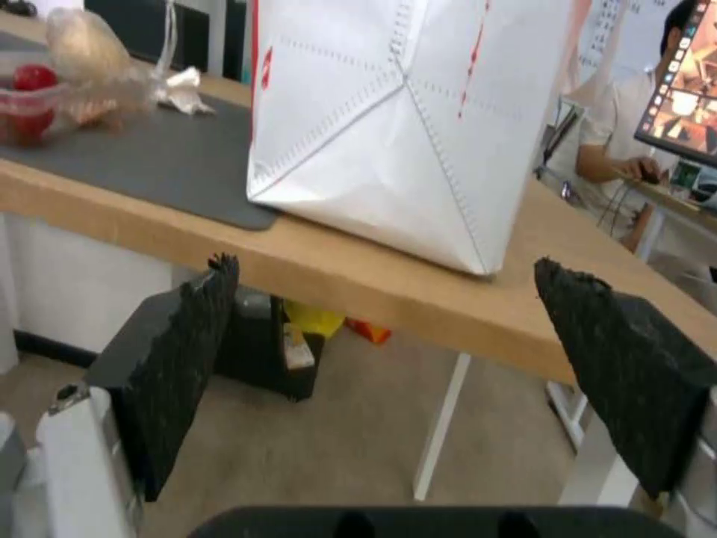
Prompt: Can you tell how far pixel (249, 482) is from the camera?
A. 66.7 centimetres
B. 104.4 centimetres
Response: B

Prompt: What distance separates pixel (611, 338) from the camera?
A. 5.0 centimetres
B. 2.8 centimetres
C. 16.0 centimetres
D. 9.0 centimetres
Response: D

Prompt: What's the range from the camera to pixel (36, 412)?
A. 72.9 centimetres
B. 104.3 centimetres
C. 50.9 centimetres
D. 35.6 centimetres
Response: B

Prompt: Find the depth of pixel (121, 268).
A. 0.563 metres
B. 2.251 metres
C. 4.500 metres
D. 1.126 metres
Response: D

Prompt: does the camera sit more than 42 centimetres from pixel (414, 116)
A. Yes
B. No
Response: B

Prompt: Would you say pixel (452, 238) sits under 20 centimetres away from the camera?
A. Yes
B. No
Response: B

